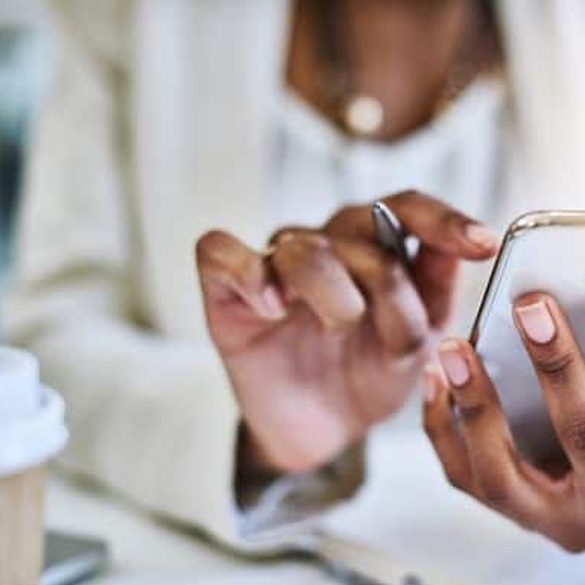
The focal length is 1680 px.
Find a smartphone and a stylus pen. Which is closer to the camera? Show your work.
Smartphone: pixel (572, 278), depth ≈ 57.2 cm
Stylus pen: pixel (391, 233), depth ≈ 65.9 cm
Depths: 57.2 < 65.9
Answer: smartphone
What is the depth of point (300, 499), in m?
0.761
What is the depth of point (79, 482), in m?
0.845
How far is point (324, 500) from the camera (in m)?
0.764
